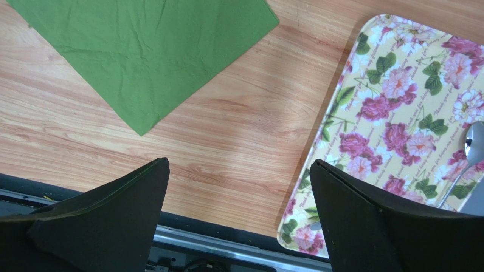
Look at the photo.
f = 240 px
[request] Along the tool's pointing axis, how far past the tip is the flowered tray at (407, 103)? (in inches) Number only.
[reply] 4.8
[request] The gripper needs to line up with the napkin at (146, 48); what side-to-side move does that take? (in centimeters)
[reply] 9.7 left
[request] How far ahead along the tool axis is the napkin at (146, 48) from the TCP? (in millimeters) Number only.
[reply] 152
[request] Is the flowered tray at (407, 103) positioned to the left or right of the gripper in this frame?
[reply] right
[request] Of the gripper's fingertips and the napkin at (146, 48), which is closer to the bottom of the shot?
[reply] the gripper's fingertips
